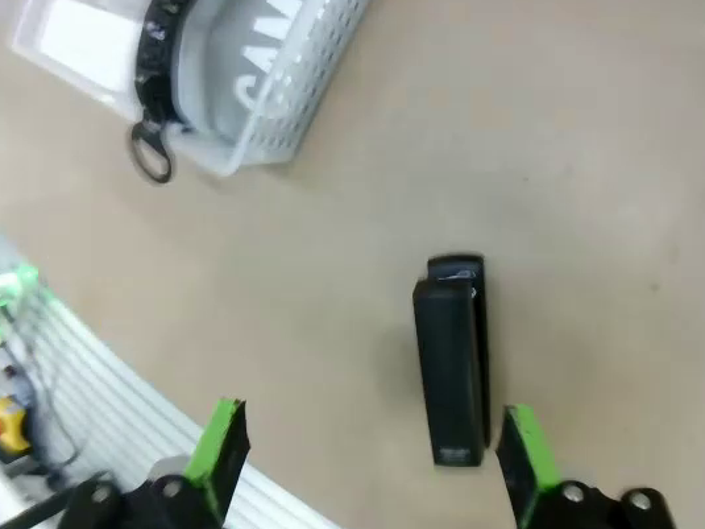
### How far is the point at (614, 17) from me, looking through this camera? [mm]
220 millimeters

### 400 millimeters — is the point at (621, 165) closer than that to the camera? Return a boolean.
True

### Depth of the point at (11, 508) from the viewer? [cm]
61.5 centimeters

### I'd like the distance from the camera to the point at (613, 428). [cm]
24.7 centimeters

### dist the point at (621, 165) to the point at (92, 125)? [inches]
16.3 inches

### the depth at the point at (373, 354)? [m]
0.298 meters

